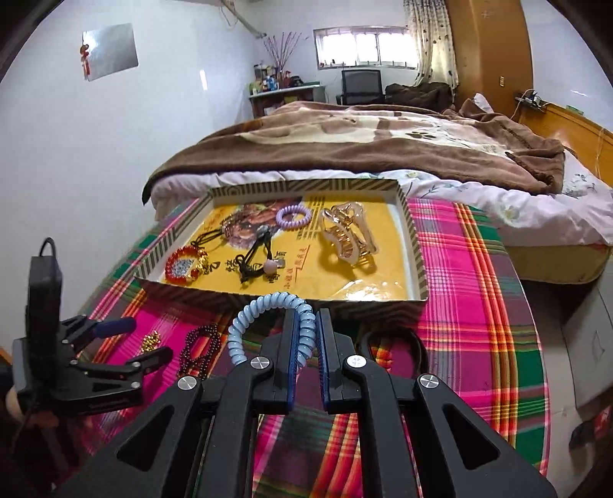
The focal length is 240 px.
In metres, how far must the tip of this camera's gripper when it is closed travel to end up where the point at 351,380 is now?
0.060

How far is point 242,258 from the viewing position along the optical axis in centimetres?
27.0

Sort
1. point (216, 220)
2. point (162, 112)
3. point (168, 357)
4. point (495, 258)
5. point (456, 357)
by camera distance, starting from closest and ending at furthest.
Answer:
point (456, 357) → point (168, 357) → point (495, 258) → point (216, 220) → point (162, 112)

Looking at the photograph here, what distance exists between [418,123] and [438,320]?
4.137 ft

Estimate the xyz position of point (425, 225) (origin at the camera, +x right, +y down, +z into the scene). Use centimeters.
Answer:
(16.7, -4.4, 29.3)

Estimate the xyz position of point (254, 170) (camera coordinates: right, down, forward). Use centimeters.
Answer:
(-14.8, -25.2, 64.5)

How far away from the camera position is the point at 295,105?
1.525m

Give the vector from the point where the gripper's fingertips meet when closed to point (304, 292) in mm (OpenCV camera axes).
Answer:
(-2, -2, 104)

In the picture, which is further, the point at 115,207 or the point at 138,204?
the point at 138,204

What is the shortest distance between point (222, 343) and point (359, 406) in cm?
17.2

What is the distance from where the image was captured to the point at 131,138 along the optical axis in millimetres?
1024

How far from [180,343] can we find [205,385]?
0.563 ft

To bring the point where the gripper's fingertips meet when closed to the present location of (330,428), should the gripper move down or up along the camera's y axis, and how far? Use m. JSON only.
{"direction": "down", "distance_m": 0.086}

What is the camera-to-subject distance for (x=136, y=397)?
0.393ft

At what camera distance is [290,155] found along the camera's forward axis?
0.687 m

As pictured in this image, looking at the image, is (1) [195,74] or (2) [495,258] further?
(1) [195,74]

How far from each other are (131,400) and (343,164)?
64.0cm

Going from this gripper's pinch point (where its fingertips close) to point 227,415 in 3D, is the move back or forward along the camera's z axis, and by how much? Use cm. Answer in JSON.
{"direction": "back", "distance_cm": 7.9}

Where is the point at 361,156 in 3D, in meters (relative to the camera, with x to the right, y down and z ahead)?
(0.168, -0.300, 0.642)

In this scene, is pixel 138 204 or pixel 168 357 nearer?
pixel 168 357

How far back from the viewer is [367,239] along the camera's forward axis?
0.235 meters

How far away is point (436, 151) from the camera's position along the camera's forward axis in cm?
67.1

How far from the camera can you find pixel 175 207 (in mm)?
707

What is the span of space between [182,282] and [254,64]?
113.04 inches

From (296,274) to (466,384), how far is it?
200 millimetres

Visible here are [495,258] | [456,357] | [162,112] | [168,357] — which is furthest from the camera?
[162,112]

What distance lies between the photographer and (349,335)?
0.194 m
